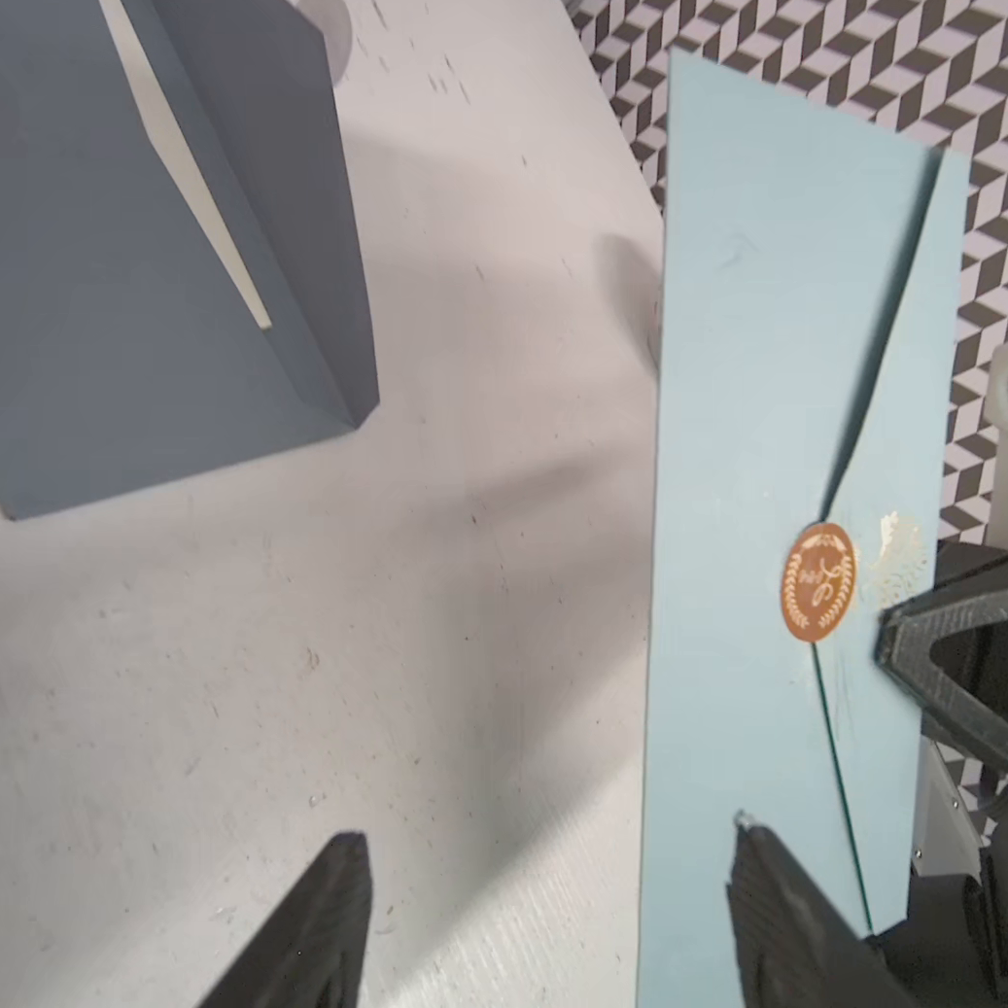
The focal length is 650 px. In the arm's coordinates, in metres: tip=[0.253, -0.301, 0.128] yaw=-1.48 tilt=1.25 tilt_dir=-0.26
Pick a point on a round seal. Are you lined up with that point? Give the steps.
Round seal: pixel (819, 582)
Spot straight below the gripper: (186, 900)
Offset right in the picture ≈ 0.088 m
Offset up in the picture ≈ 0.064 m
Picture right, in the arm's axes = (cos(yaw), sin(yaw)) = (cos(-1.48), sin(-1.48)) = (0.091, -0.996)
Picture up, in the arm's axes = (-sin(yaw), cos(yaw)) = (0.996, 0.091)
Move = offset right × picture right + offset up × picture up = 0.088 × (0.091, -0.996) + 0.064 × (0.996, 0.091) = (0.072, -0.082) m
Goal = tip + move = (0.253, -0.301) + (0.072, -0.082) = (0.325, -0.383) m
Length of the move = √(0.072² + (-0.082)²) = 0.109 m
Lined up (within 0.02 m)? 0.109 ≥ 0.02, so no
